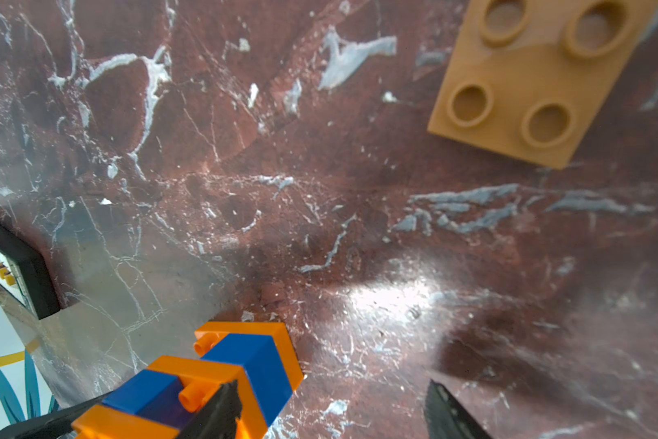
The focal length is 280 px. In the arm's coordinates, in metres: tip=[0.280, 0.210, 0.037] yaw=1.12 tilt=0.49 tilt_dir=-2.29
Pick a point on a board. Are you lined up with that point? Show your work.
Board: pixel (13, 262)
Spot straight below the gripper: (361, 345)
Offset right in the image ≈ -0.338 m
Offset up in the image ≈ -0.025 m (measured parallel to the ground, though from here the point appears above the landing spot)
Image right, in the arm's axes = (cos(yaw), sin(yaw)) = (cos(1.12), sin(1.12)) = (0.436, 0.900)
Image up, in the arm's axes = (-sin(yaw), cos(yaw)) = (-0.900, 0.436)
Move = offset right · image right + offset up · image up = -0.338 · (0.436, 0.900) + (-0.025) · (-0.900, 0.436) = (-0.125, -0.315) m
New position = tip + move = (0.280, 0.210) + (-0.125, -0.315) = (0.155, -0.105) m
Length of the move = √((-0.125)² + (-0.315)²) = 0.339 m
Lined up (within 0.02 m)? 0.339 ≥ 0.02, so no
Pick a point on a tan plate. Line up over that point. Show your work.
Tan plate: pixel (538, 84)
Spot straight below the gripper: (361, 345)
Offset right in the image ≈ 0.042 m
Offset up in the image ≈ 0.089 m
Image right, in the arm's axes = (cos(yaw), sin(yaw)) = (cos(1.12), sin(1.12)) = (0.436, 0.900)
Image up, in the arm's axes = (-sin(yaw), cos(yaw)) = (-0.900, 0.436)
Move = offset right · image right + offset up · image up = 0.042 · (0.436, 0.900) + 0.089 · (-0.900, 0.436) = (-0.062, 0.077) m
New position = tip + move = (0.280, 0.210) + (-0.062, 0.077) = (0.218, 0.287) m
Length of the move = √((-0.062)² + 0.077²) = 0.099 m
Lined up before moving (within 0.02 m)? 0.099 ≥ 0.02, so no
